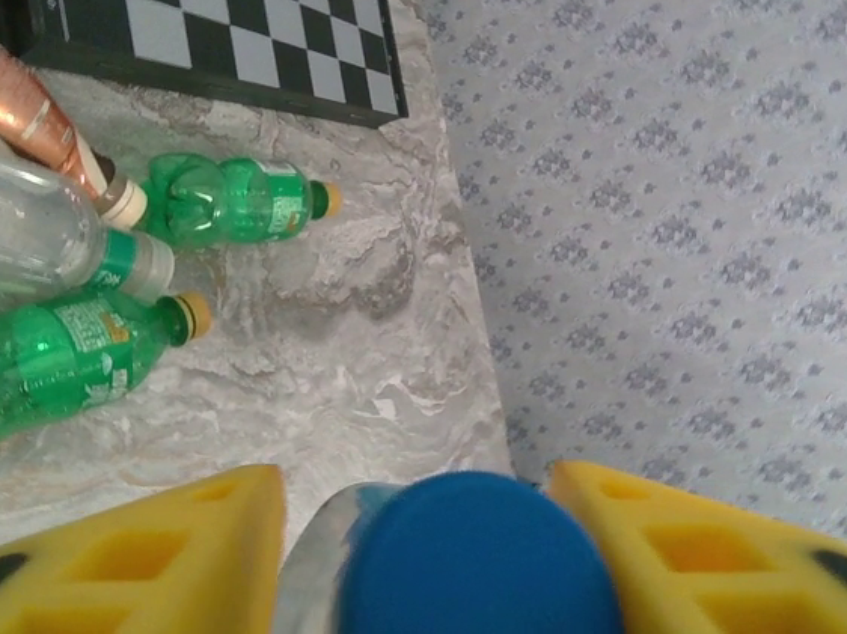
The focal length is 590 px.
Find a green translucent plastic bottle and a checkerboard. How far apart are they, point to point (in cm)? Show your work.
Green translucent plastic bottle: at (38, 363), depth ~ 26.9 cm
Checkerboard: at (255, 8), depth ~ 44.4 cm
Offset in the image plane ~ 24.8 cm
Depth offset = 44.4 - 26.9 = 17.5 cm
Distance = sqrt(offset in the image plane**2 + depth offset**2) = sqrt(24.8**2 + 17.5**2) = 30.4 cm
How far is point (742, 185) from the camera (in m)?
0.648
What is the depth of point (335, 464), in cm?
49.5
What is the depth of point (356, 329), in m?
0.546
